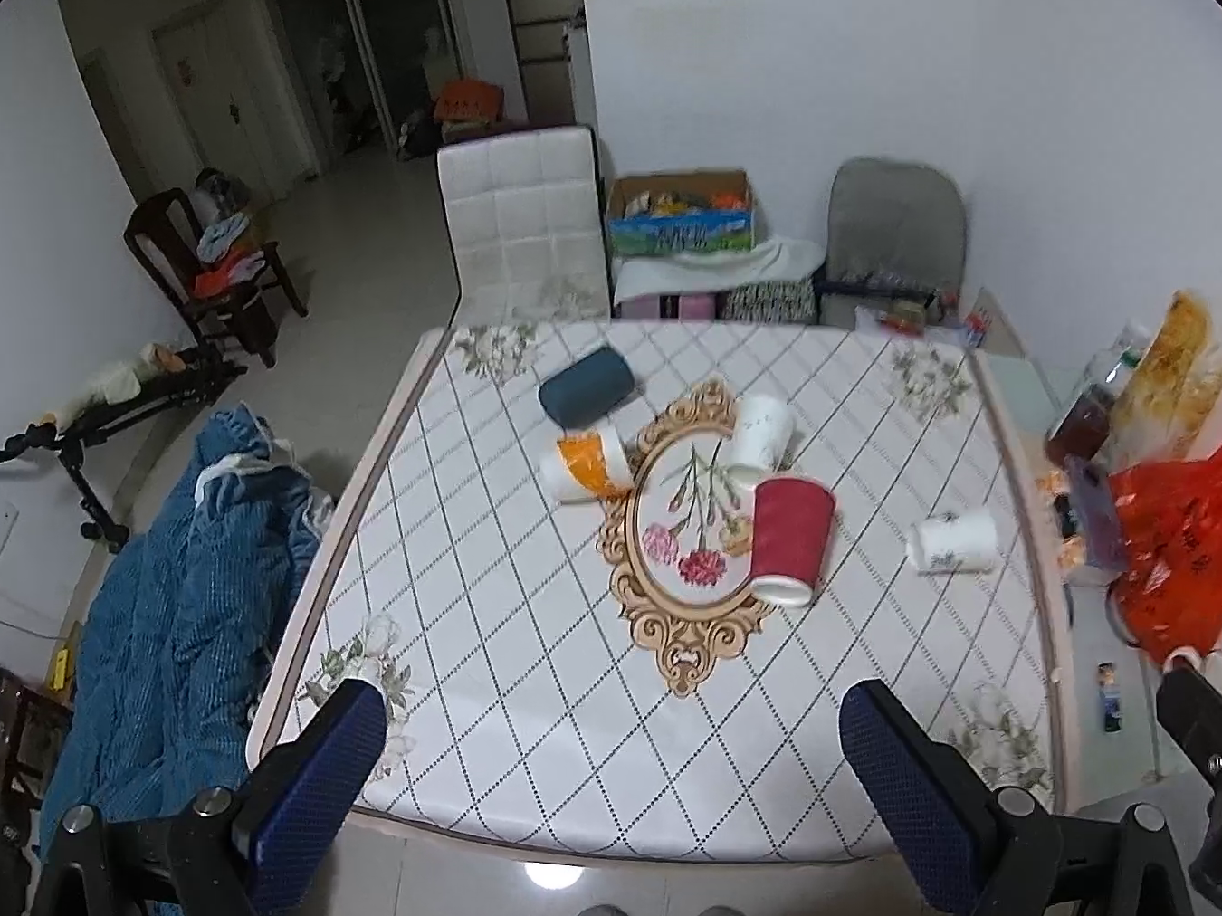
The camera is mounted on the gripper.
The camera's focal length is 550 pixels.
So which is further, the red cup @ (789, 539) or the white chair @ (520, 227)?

The white chair is more distant.

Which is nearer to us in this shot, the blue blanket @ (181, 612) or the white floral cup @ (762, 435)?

Pretty sure it's the white floral cup.

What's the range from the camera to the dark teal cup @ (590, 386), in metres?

Approximately 0.657 metres.

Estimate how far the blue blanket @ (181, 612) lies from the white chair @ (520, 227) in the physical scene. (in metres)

It's about 1.221 metres.

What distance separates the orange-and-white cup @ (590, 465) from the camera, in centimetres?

About 57.8 centimetres from the camera.

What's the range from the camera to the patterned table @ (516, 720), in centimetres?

Roughly 49.3 centimetres from the viewpoint.

